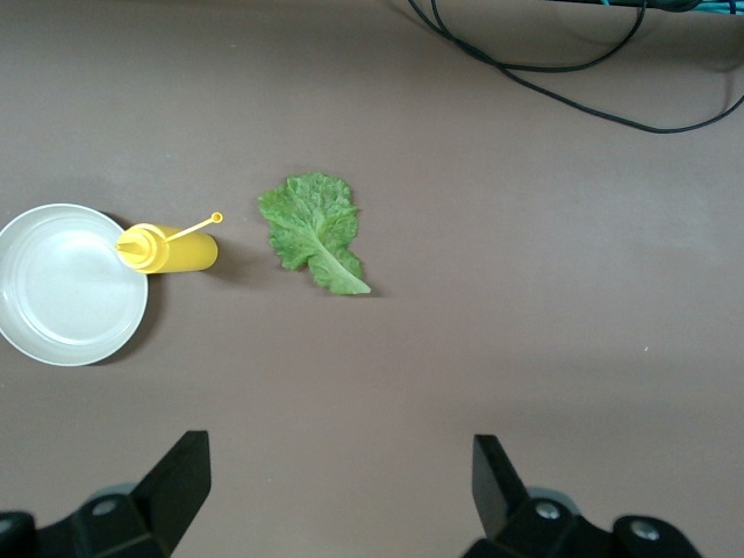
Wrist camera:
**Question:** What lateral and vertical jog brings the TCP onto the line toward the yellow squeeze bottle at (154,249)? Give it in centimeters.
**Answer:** left 19.1, up 5.9

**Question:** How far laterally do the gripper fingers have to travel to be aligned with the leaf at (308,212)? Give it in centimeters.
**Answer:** left 6.6

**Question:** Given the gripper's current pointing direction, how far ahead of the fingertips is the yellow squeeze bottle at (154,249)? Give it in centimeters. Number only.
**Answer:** 26.1

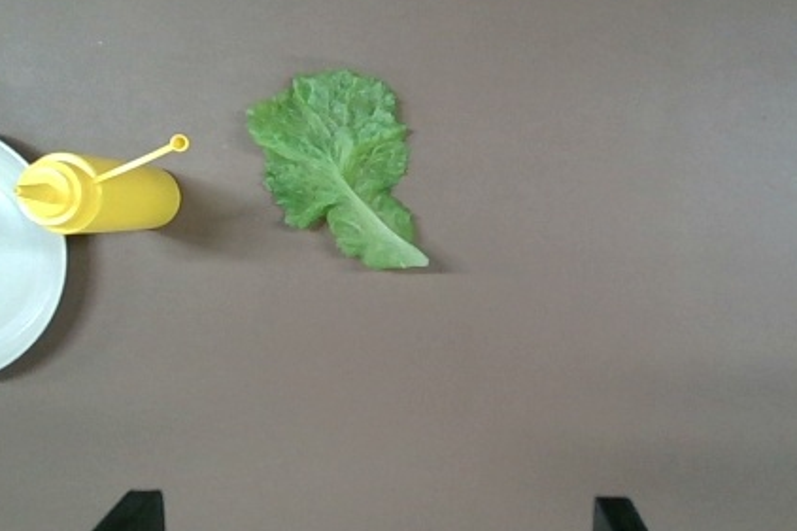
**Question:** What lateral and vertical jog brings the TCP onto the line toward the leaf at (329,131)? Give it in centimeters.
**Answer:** left 6.3, up 10.1

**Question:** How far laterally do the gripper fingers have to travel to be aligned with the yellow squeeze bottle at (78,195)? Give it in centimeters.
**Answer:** left 18.9

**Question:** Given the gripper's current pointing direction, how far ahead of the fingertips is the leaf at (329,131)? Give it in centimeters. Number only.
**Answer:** 39.6

